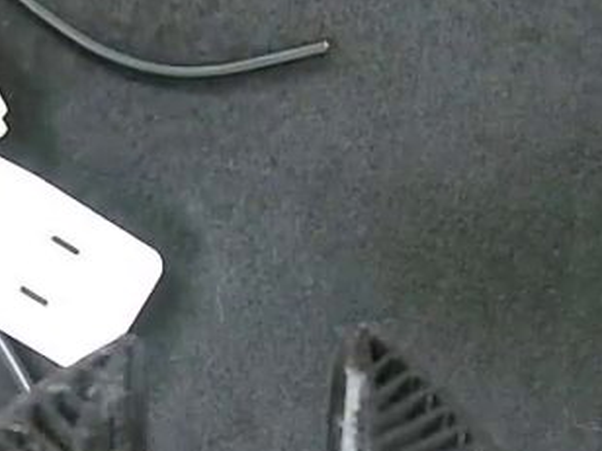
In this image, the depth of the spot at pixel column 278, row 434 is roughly 19.8cm.
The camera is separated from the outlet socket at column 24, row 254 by 17.1cm.
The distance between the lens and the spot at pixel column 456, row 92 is 20.1cm.
